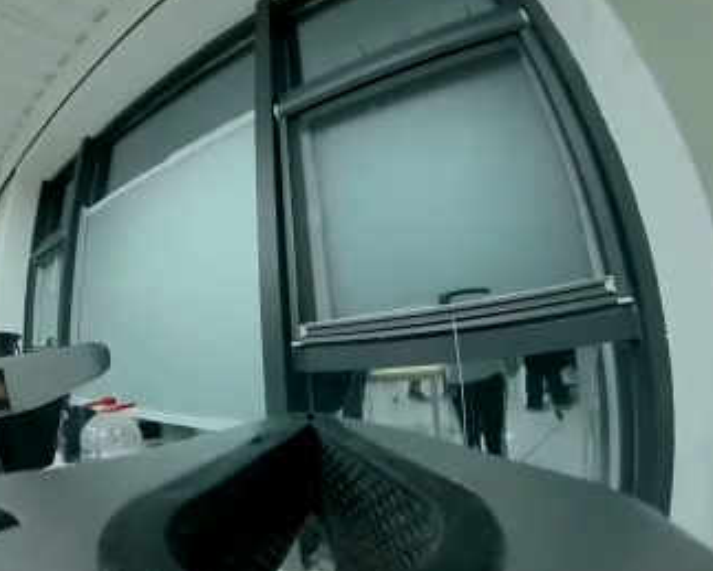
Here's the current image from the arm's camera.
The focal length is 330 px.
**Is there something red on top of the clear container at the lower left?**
Yes, there is.

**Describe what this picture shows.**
A wide-angle view over a gripper's closed, textured fingers looks up at dark-framed windows with pale blinds, with people's legs visible through the gap below one of them.

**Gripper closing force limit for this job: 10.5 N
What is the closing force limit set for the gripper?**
The gripper's closing force limit is 10.5 N.

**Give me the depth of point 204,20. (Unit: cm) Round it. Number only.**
118

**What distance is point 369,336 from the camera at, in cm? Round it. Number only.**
85

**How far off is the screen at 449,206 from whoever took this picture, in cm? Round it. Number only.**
88

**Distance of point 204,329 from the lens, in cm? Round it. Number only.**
115

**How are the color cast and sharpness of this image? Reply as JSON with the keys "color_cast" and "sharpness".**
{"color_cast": "greenish", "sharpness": "somewhat soft"}

